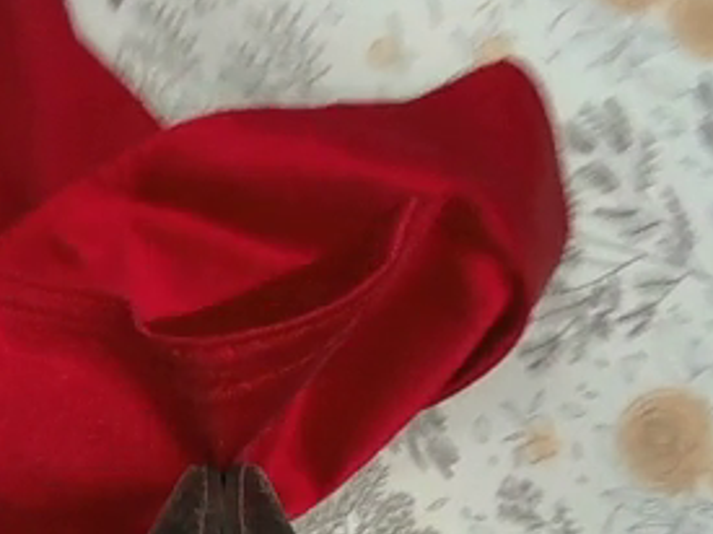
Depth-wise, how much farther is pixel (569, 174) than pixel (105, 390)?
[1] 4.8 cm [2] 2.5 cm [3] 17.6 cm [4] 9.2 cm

[3]

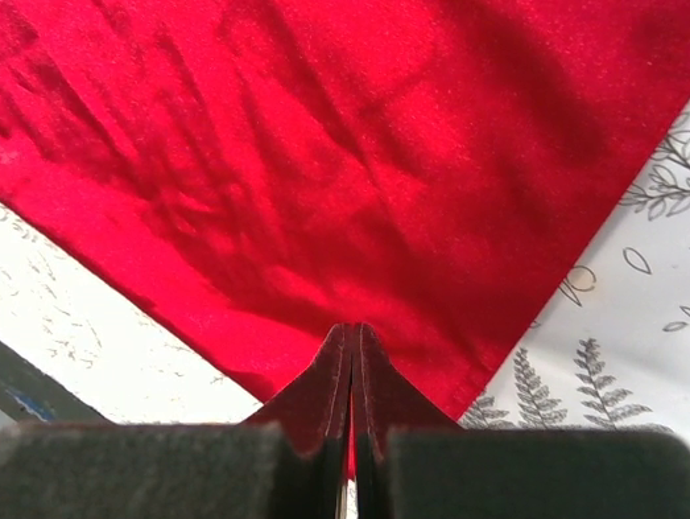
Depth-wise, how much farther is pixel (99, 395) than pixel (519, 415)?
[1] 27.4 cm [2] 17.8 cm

[2]

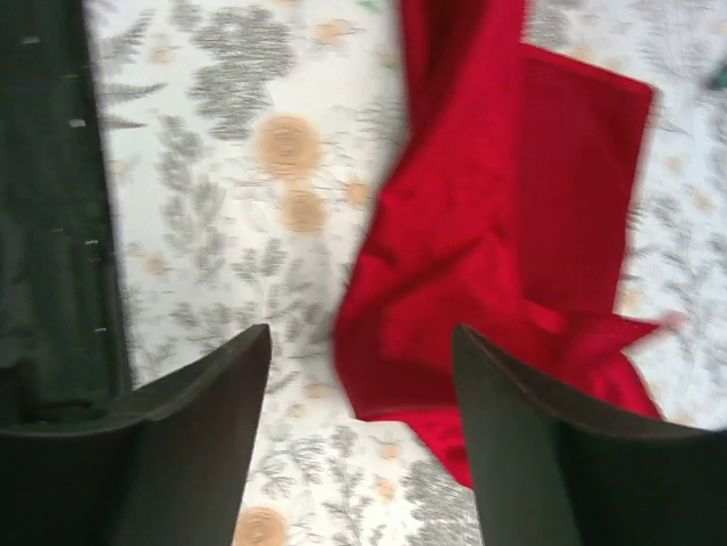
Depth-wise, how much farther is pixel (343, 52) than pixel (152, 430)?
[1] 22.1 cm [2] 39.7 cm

[1]

